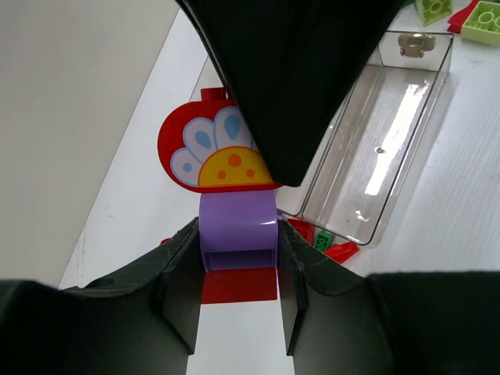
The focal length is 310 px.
### How wide is the purple lego at [238, 222] where the fingers would close on it?
[A] 57mm
[B] 103mm
[C] 31mm
C

